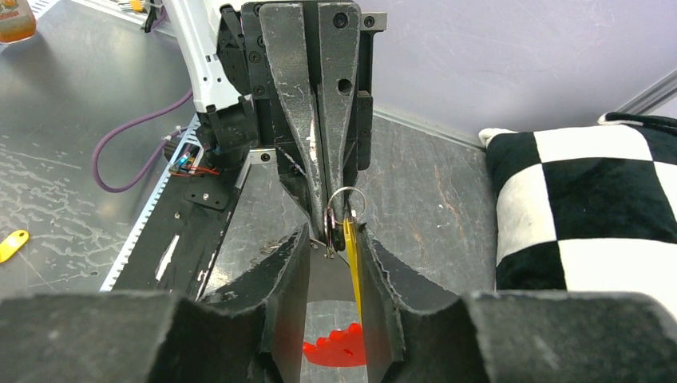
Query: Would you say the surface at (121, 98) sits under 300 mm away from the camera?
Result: No
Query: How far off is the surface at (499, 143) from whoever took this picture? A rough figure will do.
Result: ~725 mm
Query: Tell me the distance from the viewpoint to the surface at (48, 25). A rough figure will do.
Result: ~649 mm
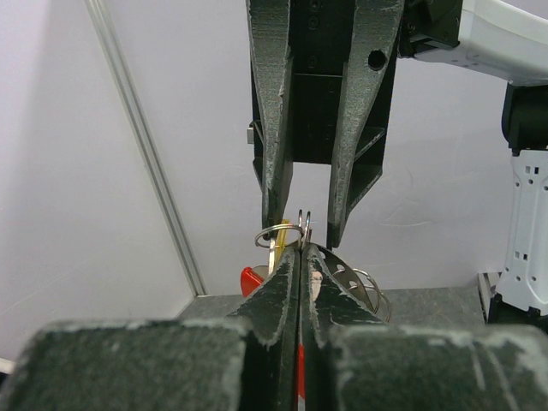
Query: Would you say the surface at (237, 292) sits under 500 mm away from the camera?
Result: No
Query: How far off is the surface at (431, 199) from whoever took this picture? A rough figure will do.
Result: ~744 mm
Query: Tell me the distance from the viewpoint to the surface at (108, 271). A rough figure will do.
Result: ~826 mm
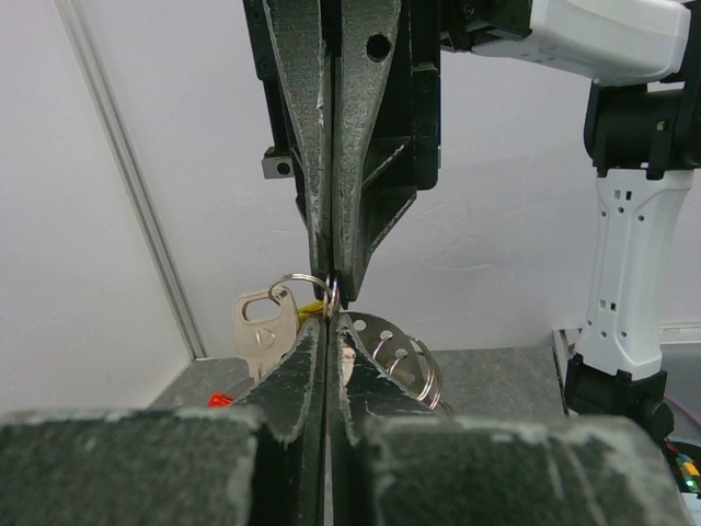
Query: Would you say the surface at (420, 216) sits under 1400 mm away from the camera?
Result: Yes
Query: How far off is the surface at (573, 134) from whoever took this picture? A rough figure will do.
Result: ~690 mm
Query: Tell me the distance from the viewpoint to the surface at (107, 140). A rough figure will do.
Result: ~868 mm
